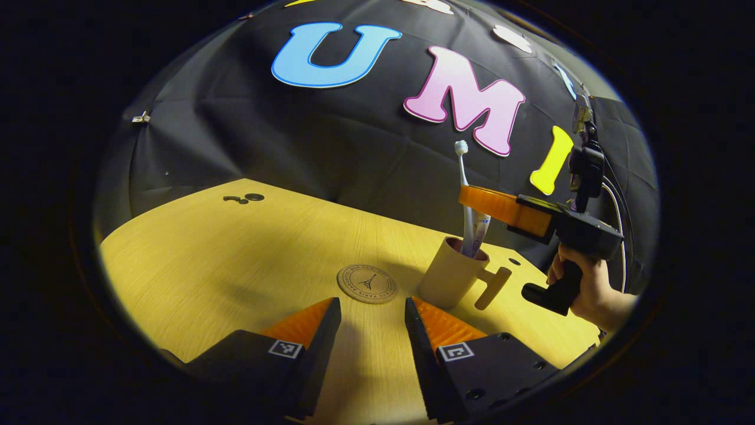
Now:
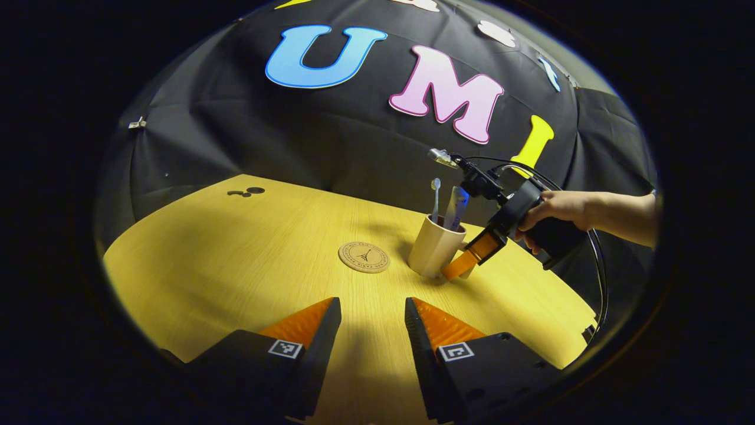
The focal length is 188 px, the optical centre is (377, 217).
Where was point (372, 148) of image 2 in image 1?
[384, 156]
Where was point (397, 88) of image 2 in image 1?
[413, 90]
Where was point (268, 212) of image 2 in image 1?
[266, 222]
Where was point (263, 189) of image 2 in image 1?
[263, 196]
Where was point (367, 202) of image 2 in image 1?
[375, 216]
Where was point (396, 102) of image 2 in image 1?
[412, 106]
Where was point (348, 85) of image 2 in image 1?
[359, 86]
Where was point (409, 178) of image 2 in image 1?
[423, 192]
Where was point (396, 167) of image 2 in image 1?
[409, 178]
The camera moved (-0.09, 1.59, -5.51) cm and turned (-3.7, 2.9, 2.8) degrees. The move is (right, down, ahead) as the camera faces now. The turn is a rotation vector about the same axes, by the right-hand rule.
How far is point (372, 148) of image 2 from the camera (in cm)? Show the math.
In image 1: (384, 156)
Lens distortion: too large to triangulate
Depth ≈ 52.2 cm
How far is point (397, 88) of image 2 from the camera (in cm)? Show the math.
In image 1: (413, 90)
Lens distortion: too large to triangulate
Depth ≈ 40.8 cm
